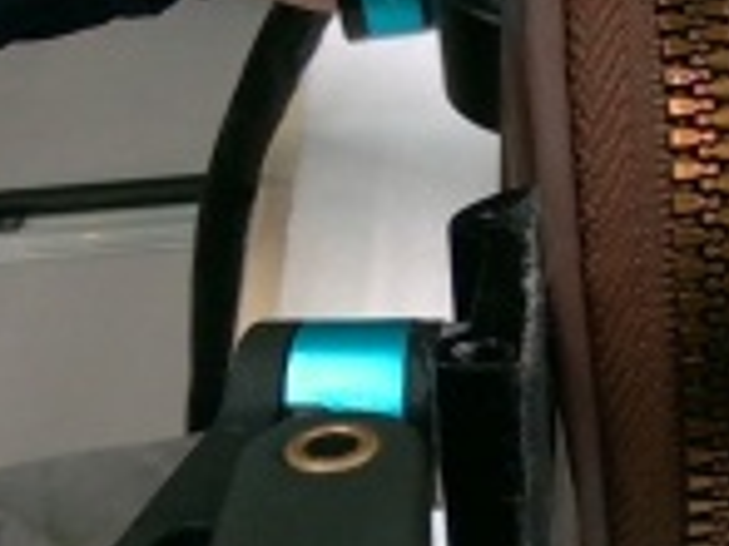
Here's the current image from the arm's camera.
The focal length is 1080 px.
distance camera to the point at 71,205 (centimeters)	190.1
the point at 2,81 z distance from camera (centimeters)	231.5
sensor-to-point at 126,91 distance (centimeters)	220.0
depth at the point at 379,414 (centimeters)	8.6
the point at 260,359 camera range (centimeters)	9.0
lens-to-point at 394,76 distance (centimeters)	43.5
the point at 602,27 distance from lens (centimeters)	9.5
